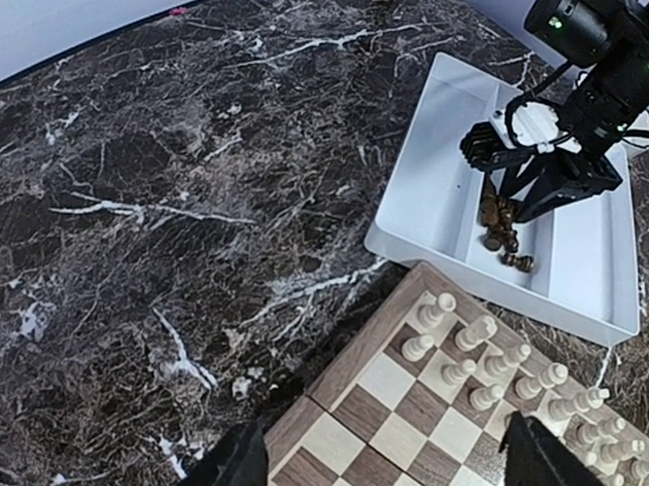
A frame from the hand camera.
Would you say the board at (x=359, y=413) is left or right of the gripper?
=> Left.
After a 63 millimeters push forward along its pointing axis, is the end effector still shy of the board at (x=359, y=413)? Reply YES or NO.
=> YES.
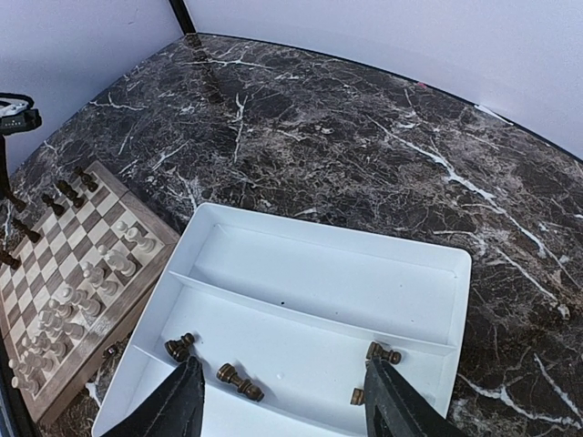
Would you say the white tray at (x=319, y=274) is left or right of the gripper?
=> Right.
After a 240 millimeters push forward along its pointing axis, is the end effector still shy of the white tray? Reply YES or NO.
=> NO.
